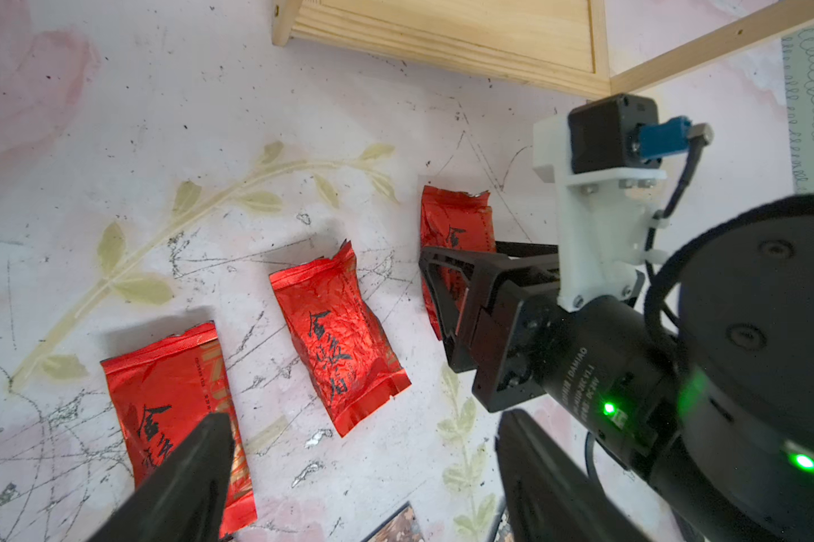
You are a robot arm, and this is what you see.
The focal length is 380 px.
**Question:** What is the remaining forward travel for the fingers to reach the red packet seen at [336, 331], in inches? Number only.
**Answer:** 4.2

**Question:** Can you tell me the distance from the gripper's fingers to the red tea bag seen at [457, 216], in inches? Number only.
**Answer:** 7.4

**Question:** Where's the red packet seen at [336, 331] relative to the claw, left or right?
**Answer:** left

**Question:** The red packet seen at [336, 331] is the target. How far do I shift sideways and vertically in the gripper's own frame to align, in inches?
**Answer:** left by 0.7, then down by 2.6

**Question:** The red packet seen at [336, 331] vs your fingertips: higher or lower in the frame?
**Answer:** higher

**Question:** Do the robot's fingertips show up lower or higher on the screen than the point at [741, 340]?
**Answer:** lower

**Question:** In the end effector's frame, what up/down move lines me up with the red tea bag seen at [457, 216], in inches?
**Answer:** down by 1.2

